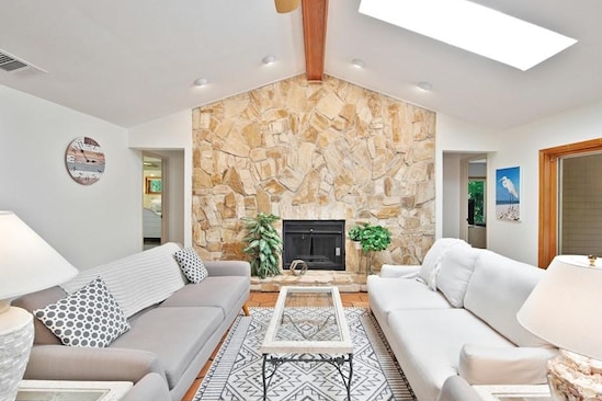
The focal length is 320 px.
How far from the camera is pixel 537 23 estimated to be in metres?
2.36

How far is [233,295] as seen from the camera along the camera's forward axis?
9.65ft

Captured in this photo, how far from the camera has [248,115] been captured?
4930 mm

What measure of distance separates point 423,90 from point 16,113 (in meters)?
4.44

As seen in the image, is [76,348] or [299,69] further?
[299,69]

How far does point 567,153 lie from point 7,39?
209 inches

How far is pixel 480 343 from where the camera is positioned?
76.0 inches

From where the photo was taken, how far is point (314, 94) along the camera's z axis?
4.92m

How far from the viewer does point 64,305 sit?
1.81 meters

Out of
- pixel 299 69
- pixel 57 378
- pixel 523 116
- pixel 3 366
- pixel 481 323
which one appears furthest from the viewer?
pixel 299 69

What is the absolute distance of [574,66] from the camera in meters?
2.65

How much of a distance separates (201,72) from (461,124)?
3.74 m

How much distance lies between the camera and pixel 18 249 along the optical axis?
3.64 ft

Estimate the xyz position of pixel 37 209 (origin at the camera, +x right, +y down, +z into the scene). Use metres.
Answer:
(-2.58, 0.09, 3.23)

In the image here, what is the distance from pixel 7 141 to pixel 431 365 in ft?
12.2

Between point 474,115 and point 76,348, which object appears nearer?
point 76,348

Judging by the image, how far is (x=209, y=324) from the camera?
2292 millimetres

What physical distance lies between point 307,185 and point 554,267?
3991 millimetres

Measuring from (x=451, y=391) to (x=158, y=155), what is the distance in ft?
18.6

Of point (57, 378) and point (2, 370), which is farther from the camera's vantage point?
point (57, 378)

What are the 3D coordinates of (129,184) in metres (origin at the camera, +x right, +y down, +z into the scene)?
(-2.54, -0.24, 4.85)

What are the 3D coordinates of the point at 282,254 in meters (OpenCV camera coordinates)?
(-0.29, 0.84, 5.00)

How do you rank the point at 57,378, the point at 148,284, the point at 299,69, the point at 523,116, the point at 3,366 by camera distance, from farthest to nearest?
the point at 299,69, the point at 523,116, the point at 148,284, the point at 57,378, the point at 3,366
